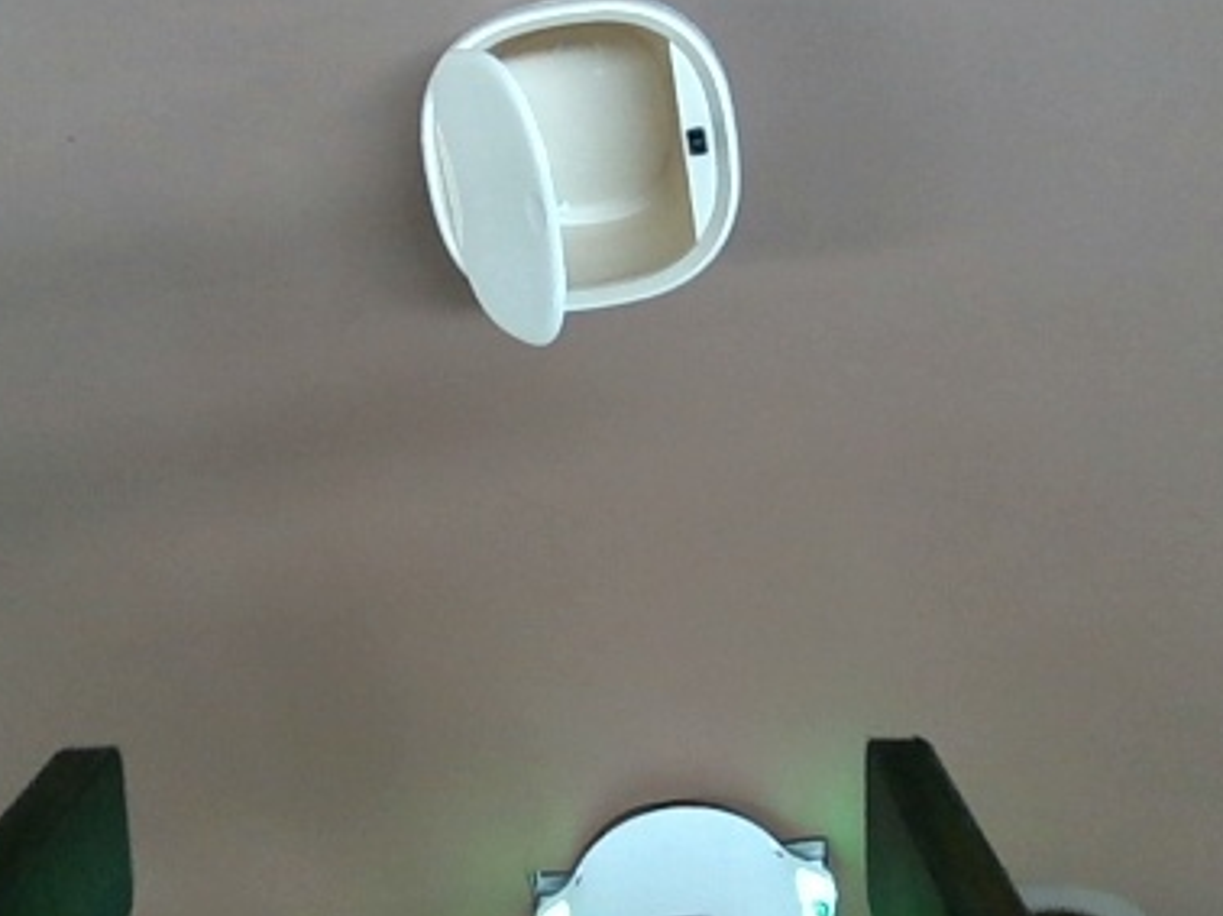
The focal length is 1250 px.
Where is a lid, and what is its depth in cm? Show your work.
Position in the image: (496, 192)
Edge pixels: (470, 52), (528, 341)
Apparent size = √((528 - 470)² + (341 - 52)²) = 295 px
Physical size ≈ 12.3 cm
Depth = focal length · physical size / apparent size = 1250 · 12.3 / 295 = 52.1 cm
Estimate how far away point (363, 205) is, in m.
0.675
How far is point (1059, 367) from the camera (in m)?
0.705
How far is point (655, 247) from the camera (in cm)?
57.3
